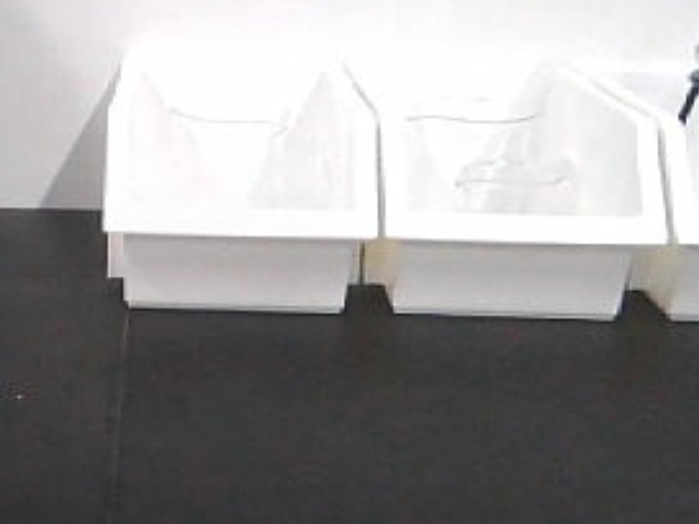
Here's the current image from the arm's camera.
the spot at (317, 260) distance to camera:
0.732m
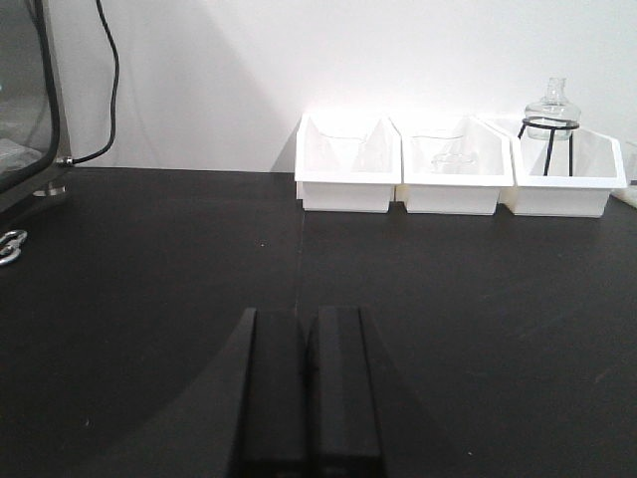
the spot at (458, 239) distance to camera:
0.652m
